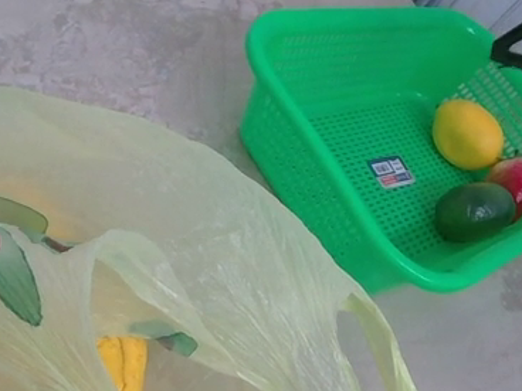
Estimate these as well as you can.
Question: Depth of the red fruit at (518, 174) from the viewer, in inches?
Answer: 22.4

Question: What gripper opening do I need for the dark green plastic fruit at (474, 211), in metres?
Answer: 0.071

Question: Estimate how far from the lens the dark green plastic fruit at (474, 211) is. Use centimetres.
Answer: 52.0

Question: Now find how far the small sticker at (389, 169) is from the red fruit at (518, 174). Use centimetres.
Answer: 13.4

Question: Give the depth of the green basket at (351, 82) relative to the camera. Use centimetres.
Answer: 56.9

